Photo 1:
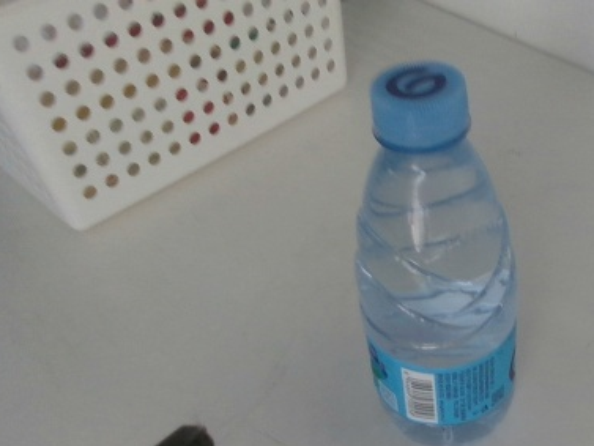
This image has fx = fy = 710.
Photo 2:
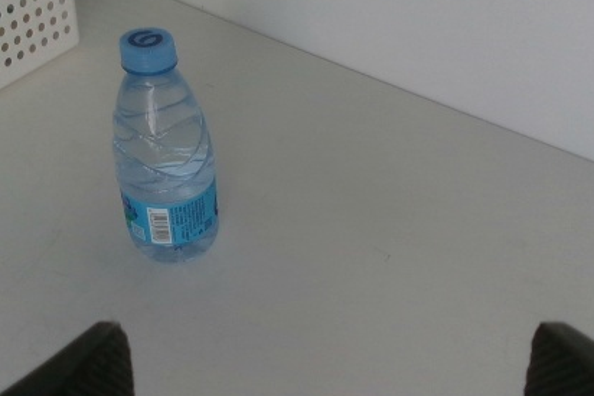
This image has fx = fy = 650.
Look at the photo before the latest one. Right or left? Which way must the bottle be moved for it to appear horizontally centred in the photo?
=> Left.
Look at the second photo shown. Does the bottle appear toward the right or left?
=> Left.
